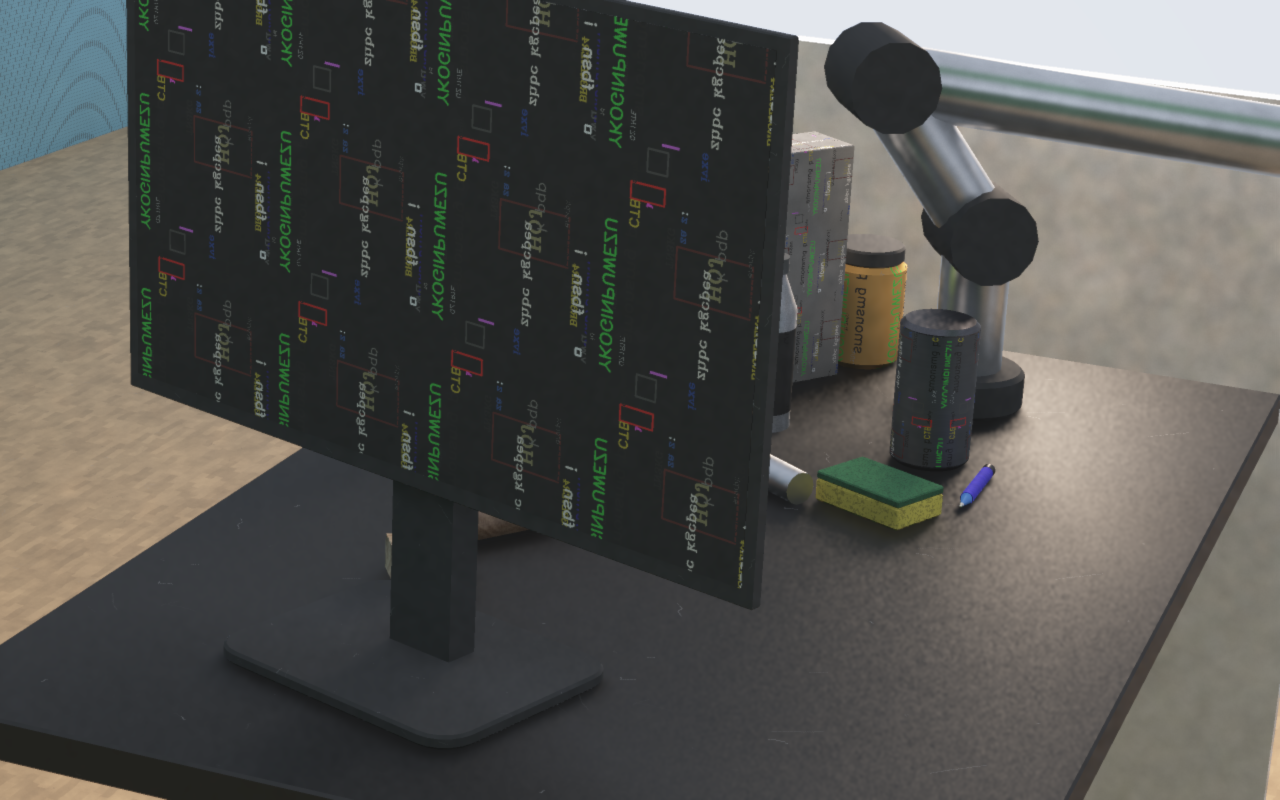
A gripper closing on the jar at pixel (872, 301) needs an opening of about 0.2 feet.
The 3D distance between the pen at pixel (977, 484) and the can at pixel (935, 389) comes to 0.3 feet.
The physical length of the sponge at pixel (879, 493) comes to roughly 0.3 feet.
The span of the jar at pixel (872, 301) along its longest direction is 0.4 feet.
